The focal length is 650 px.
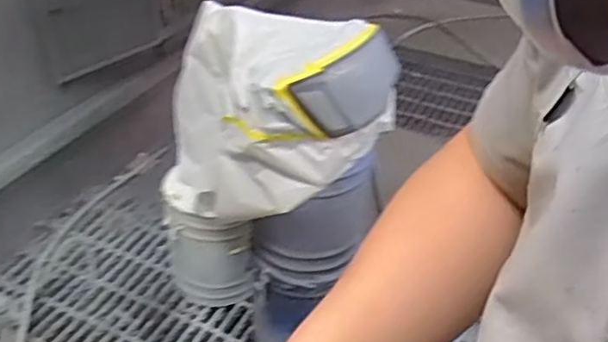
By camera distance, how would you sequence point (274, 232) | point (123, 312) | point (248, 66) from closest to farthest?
point (248, 66), point (274, 232), point (123, 312)

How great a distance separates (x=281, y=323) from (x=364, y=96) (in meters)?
0.639

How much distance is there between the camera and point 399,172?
2506 mm

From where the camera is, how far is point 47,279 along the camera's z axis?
195.4 cm

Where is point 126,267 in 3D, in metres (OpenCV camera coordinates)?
(-0.549, 0.298, 2.013)

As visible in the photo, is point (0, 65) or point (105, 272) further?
point (105, 272)

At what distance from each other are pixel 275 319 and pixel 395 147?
1.148 m

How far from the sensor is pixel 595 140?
27.5 cm

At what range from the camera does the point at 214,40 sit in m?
1.266

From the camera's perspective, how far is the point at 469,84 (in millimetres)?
2785

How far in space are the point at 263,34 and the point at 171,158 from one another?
138.9cm

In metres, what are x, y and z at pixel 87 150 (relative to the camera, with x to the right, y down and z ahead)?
(-0.712, -0.068, 2.143)

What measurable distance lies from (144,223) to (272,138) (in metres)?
1.142

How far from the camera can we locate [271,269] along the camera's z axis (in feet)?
4.862

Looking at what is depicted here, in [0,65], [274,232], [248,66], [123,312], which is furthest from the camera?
[123,312]

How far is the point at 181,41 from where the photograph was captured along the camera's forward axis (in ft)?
7.574

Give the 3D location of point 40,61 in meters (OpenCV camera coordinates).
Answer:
(-0.723, -0.301, 1.791)

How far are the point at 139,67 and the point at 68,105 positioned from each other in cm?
32.7

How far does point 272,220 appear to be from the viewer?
137.8 centimetres

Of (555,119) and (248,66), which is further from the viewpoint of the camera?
(248,66)

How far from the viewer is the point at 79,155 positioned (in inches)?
83.35

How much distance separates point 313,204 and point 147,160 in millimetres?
1253

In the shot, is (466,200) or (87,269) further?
(87,269)
